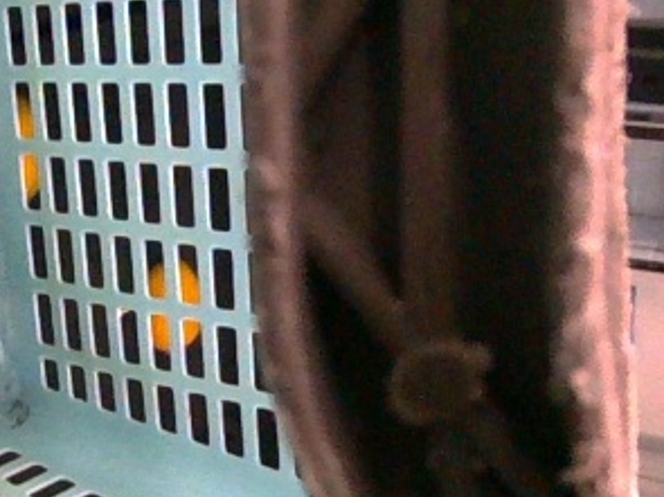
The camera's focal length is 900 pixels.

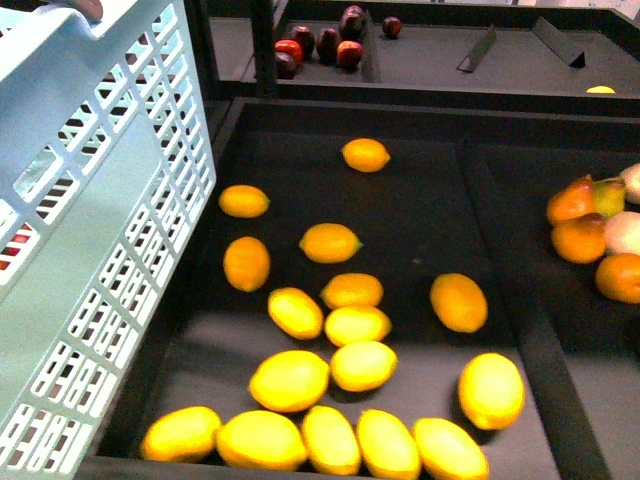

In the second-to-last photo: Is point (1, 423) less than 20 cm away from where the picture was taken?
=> Nope
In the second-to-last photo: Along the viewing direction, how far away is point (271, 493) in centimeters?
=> 30.2 cm
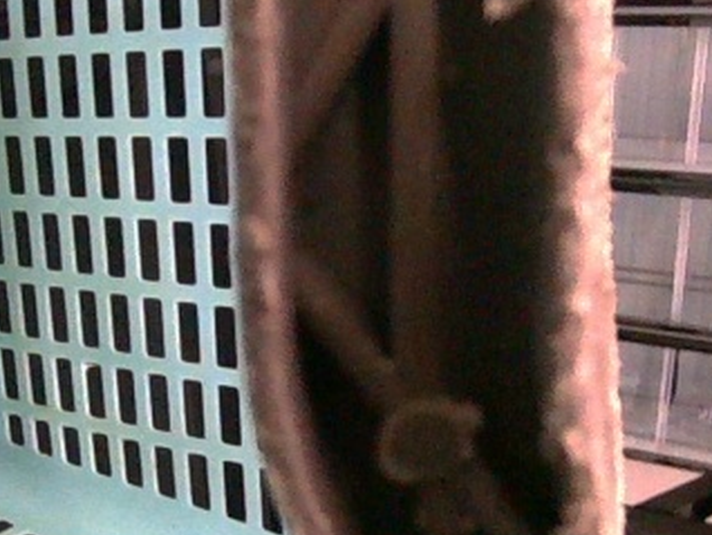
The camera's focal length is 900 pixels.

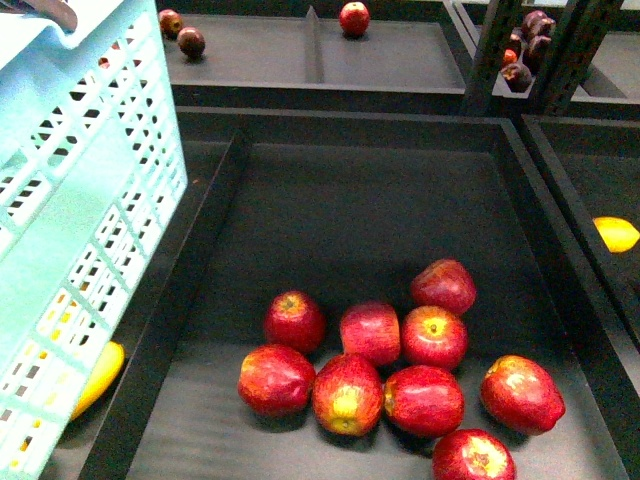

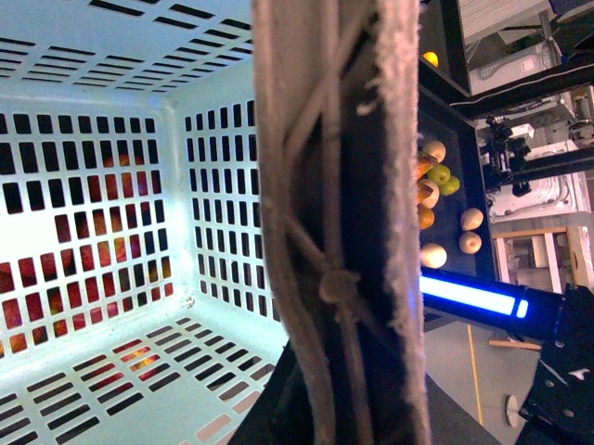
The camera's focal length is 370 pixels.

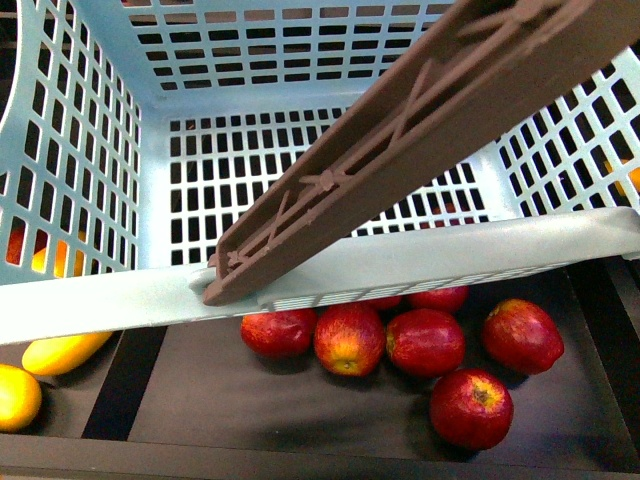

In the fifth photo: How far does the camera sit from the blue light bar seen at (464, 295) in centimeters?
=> 37.4 cm
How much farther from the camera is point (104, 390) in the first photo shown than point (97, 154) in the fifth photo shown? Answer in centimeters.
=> 5.2 cm
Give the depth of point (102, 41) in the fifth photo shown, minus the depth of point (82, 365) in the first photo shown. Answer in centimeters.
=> -15.1 cm
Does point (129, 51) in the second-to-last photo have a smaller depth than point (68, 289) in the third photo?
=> Yep
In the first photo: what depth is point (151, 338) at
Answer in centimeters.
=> 31.8 cm
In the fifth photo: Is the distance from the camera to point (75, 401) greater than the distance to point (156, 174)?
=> Nope
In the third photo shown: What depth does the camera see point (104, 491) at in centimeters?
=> 31.5 cm
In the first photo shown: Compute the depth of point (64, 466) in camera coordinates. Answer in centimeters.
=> 33.5 cm
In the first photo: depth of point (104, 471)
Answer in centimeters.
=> 33.0 cm
